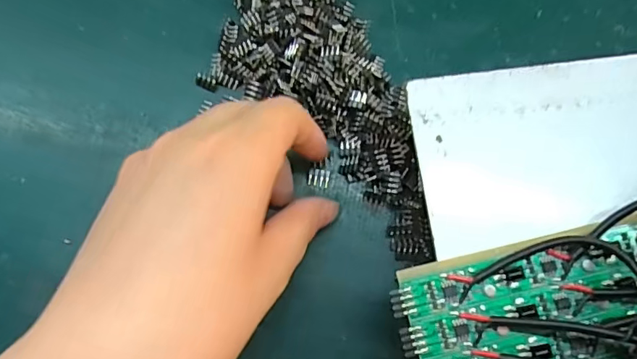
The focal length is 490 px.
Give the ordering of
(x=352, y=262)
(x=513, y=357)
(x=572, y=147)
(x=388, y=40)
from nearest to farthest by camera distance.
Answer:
(x=513, y=357)
(x=572, y=147)
(x=352, y=262)
(x=388, y=40)

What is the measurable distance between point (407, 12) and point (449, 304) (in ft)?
0.476

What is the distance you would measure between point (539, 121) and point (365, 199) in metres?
0.078

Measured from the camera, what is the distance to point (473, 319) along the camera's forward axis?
173mm

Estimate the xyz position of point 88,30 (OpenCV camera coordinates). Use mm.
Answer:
(-111, -72, 238)

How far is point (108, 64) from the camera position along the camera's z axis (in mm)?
235

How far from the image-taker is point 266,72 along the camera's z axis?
22.5 centimetres

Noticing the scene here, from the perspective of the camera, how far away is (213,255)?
0.457ft

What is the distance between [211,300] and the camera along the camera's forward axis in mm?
139

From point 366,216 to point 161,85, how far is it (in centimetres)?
11.4

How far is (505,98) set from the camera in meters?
0.197

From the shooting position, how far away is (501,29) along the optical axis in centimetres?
24.3

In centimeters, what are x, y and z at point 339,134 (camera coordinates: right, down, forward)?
(1.0, -2.0, 22.1)

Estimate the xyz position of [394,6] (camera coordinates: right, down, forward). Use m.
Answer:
(0.038, -0.086, 0.245)

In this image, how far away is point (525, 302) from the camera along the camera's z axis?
175 millimetres

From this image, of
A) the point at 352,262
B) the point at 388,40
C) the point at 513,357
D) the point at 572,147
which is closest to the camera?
the point at 513,357

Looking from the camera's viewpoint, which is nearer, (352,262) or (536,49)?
(352,262)

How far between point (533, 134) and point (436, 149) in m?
0.039

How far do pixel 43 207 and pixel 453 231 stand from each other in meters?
0.176

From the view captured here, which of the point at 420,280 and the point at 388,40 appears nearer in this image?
the point at 420,280

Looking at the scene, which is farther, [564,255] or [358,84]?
[358,84]

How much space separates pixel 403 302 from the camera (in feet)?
0.568

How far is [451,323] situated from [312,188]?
0.082 m
